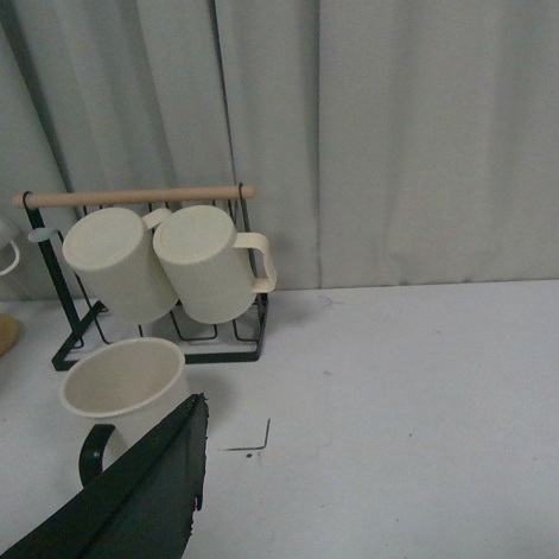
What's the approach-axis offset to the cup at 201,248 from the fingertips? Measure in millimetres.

~311 mm

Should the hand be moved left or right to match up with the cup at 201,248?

left

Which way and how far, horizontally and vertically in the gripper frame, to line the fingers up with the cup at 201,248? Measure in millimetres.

left 136 mm, then down 111 mm

